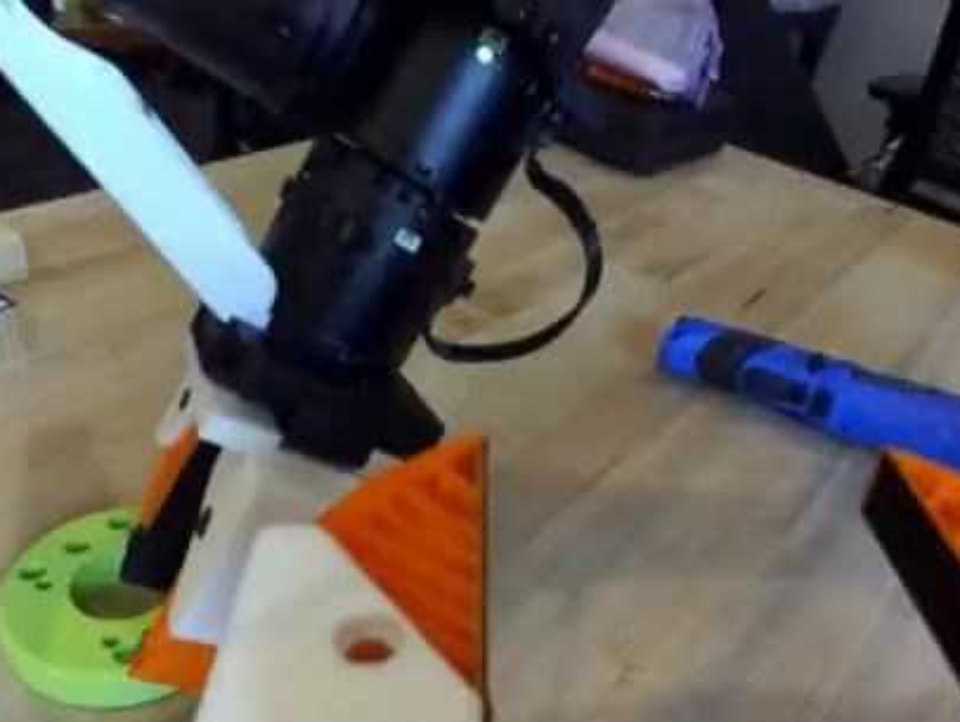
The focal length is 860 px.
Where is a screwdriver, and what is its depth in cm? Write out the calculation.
Pixel: (873, 410)
Opposite edges: (849, 441), (870, 373)
Apparent size = sqrt((870 - 849)^2 + (441 - 373)^2) = 71 px
Real size: about 4.1 cm
Distance from the camera = focal length * real size / apparent size = 860 * 4.1 / 71 = 49.7 cm
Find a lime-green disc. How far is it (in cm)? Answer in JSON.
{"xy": [69, 647], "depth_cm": 31.7}
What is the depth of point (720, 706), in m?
0.36
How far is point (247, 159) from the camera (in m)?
0.76
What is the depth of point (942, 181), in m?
1.69
